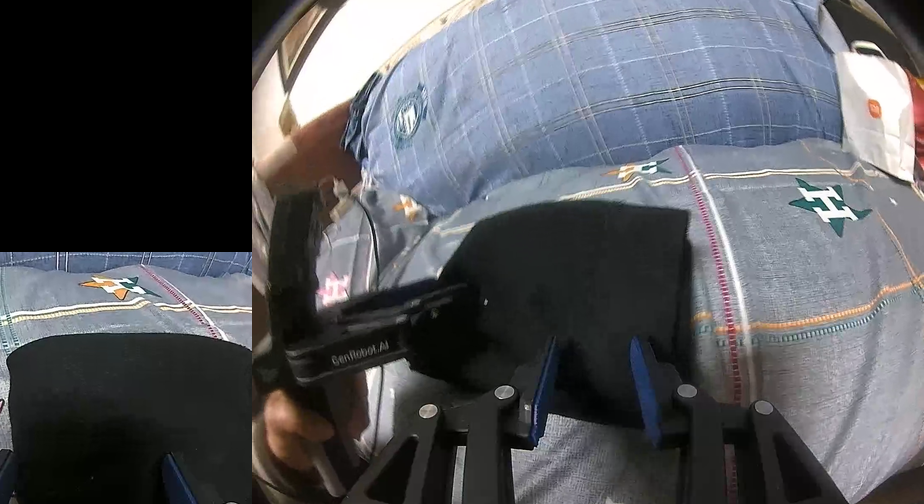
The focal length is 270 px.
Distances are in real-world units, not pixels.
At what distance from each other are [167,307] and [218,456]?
0.222 metres

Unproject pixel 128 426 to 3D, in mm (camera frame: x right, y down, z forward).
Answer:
(2, 26, 143)

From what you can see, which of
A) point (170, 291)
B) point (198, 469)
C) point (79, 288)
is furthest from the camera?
point (170, 291)

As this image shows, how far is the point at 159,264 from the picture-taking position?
458 mm

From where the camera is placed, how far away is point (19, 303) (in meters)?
0.272

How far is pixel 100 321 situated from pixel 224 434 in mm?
175

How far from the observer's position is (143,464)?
131 mm

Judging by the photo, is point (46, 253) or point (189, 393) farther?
point (46, 253)

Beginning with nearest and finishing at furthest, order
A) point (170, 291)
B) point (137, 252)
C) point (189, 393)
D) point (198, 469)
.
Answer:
point (198, 469), point (189, 393), point (170, 291), point (137, 252)

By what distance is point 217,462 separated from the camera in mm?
148

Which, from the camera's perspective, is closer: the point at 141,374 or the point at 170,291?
the point at 141,374

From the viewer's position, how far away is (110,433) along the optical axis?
139 millimetres

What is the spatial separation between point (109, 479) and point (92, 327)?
174mm

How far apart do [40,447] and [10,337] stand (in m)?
0.140

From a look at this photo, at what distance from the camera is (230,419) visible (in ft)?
0.548

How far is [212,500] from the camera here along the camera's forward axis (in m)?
0.084

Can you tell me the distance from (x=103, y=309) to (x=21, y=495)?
0.741ft

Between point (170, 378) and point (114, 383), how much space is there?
0.120ft

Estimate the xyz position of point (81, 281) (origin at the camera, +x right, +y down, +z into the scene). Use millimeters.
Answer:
(-57, -131, 343)

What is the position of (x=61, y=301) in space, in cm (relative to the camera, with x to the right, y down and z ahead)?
(-7.2, -8.8, 29.2)

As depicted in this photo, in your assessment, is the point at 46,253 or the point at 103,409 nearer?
the point at 103,409

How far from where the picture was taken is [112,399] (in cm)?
15.1

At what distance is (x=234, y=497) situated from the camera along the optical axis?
0.137 m
